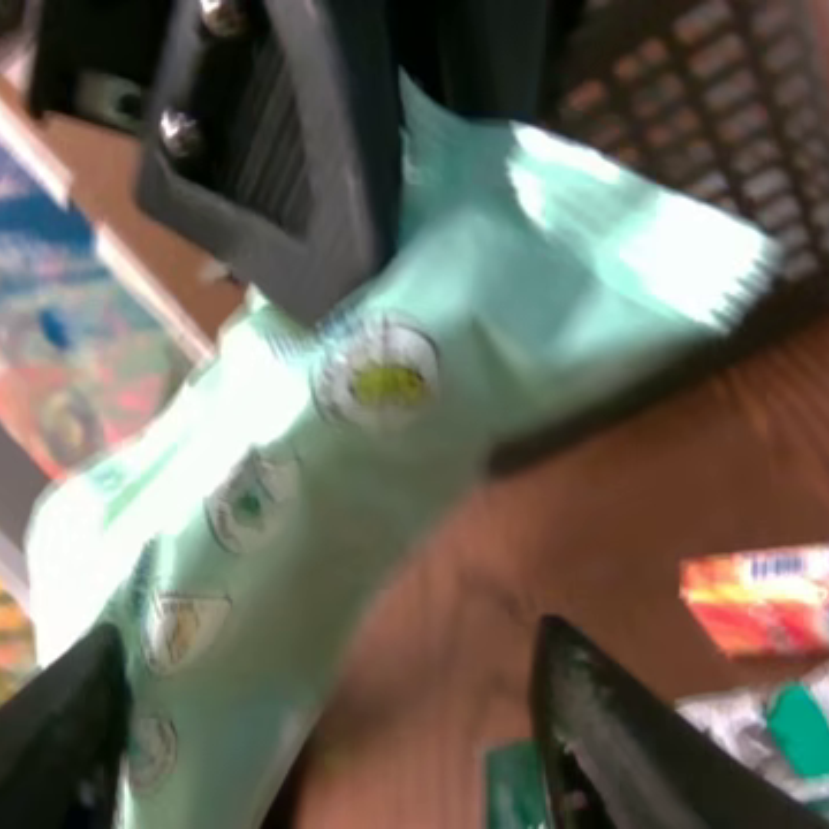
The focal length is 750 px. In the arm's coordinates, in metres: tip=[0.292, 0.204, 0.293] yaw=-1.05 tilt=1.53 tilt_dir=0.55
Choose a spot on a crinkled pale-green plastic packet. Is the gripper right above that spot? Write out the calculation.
Crinkled pale-green plastic packet: at (224, 540)
Spot straight below the gripper: (316, 684)
Gap right in the image ≈ 0.005 m (measured parallel to the ground, though from here the point appears left of the landing spot)
Gap up in the image ≈ -0.001 m
Image right, in the arm's axes = (cos(yaw), sin(yaw)) = (cos(-1.05), sin(-1.05)) = (0.498, -0.867)
Image up, in the arm's axes = (-sin(yaw), cos(yaw)) = (0.867, 0.498)
Move = gap right × image right + gap up × image up = 0.005 × (0.498, -0.867) + (-0.001) × (0.867, 0.498) = (0.002, -0.005) m
Goal = tip + move = (0.292, 0.204) + (0.002, -0.005) = (0.294, 0.199) m
Distance to move = √(0.002² + (-0.005)²) = 0.005 m
Lined up (within 0.02 m)? 0.005 < 0.02, so yes
